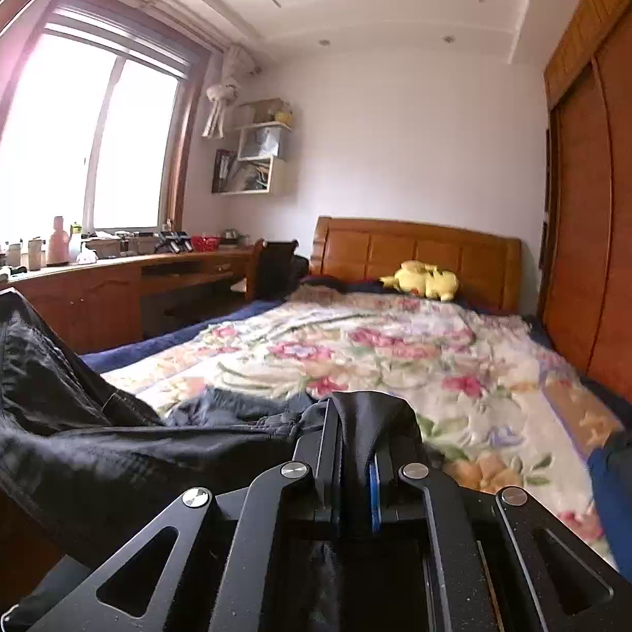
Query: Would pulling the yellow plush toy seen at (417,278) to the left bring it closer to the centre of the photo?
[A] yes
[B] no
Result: A
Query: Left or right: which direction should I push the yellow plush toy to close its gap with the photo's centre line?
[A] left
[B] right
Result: A
